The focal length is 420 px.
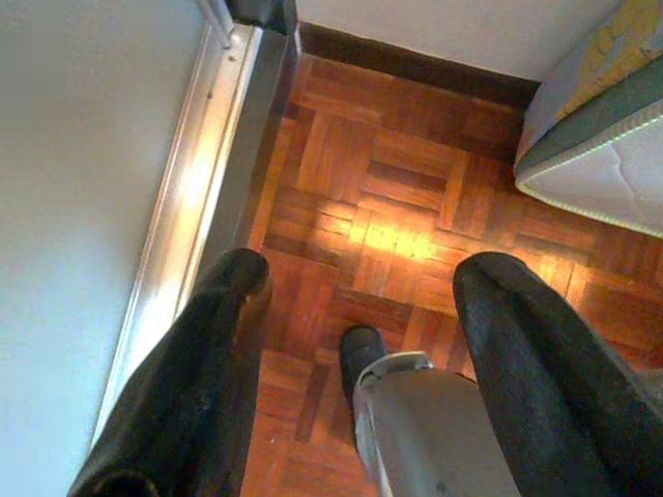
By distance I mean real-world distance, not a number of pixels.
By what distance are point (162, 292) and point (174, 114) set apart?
0.713 ft

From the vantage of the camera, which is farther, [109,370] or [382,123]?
[382,123]

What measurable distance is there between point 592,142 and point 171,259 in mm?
480

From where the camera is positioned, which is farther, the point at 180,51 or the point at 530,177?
the point at 530,177

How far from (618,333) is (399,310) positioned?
1.147ft

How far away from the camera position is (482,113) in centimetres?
65.6

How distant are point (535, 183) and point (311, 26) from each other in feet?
1.292

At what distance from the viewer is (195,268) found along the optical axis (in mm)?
536

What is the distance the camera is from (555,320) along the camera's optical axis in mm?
69

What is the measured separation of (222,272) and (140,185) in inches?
16.58

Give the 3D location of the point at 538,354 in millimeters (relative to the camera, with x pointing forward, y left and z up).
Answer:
(67, -33, -17)

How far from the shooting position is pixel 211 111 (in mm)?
543

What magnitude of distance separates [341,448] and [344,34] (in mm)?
624

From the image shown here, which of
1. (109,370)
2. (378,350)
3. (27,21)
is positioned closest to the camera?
(27,21)

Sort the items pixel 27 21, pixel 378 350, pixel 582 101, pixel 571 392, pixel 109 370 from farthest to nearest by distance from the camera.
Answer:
pixel 378 350
pixel 109 370
pixel 582 101
pixel 27 21
pixel 571 392

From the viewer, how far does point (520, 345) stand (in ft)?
0.235

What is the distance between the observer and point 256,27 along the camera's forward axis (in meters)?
0.564

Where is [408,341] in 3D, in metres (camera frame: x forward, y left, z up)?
(0.647, -0.115, -0.139)

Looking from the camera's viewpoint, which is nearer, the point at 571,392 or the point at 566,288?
the point at 571,392

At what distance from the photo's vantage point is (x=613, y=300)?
651 mm

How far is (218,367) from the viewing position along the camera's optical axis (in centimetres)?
6.4

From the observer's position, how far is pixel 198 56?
50.3 cm

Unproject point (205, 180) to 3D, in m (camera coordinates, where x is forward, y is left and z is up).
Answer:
(0.541, 0.167, 0.092)
